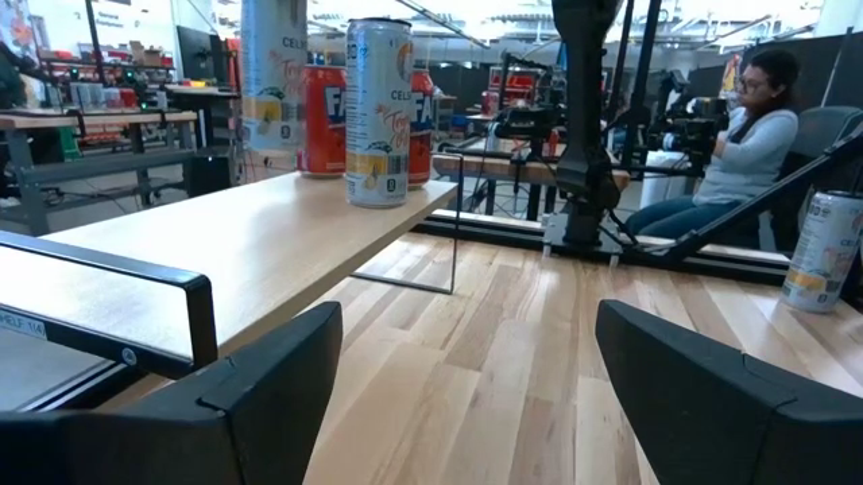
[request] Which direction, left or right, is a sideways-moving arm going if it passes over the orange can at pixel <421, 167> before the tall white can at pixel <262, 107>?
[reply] left
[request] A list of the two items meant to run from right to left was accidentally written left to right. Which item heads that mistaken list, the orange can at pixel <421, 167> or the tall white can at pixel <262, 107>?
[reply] the tall white can
